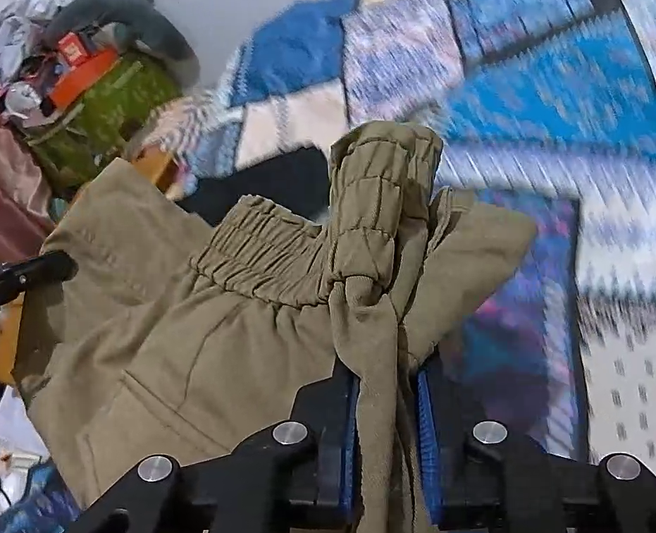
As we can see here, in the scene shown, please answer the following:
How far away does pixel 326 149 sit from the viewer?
1.846 ft

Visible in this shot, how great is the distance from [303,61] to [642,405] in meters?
0.620

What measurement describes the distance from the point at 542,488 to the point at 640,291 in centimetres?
25.0

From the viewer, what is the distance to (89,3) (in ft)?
3.938

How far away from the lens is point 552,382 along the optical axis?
7.97 inches

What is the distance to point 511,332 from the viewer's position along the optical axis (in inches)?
9.12

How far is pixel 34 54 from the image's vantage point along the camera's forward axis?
4.498 ft

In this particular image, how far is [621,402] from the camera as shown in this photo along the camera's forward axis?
0.620 feet

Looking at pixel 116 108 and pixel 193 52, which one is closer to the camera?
pixel 116 108

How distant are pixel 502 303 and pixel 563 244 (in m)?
0.065

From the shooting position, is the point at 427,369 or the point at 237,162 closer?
the point at 427,369

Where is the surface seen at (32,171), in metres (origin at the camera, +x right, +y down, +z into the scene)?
(-1.283, -0.377, 1.518)

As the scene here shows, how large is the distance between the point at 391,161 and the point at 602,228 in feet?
0.706

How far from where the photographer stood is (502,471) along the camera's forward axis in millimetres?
67

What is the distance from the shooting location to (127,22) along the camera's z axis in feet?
4.254

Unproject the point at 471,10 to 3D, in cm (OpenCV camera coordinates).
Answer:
(19.0, -35.4, 50.1)

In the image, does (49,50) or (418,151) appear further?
(49,50)
